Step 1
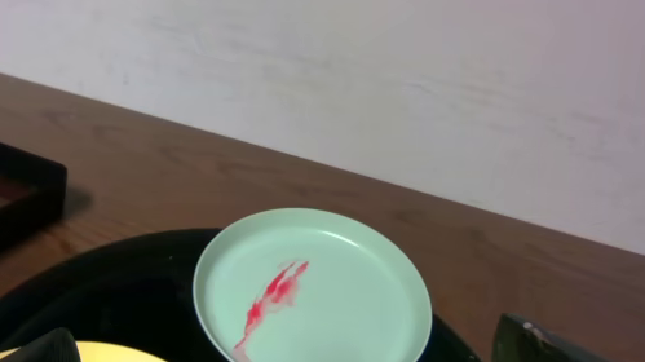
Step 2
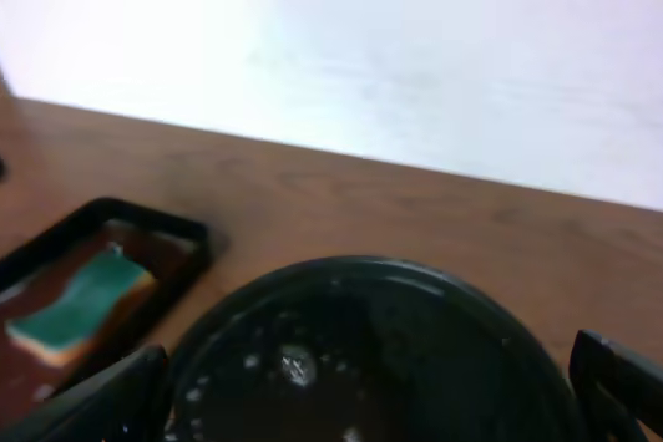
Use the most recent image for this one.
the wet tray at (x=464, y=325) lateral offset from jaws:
Right by 0.105 m.
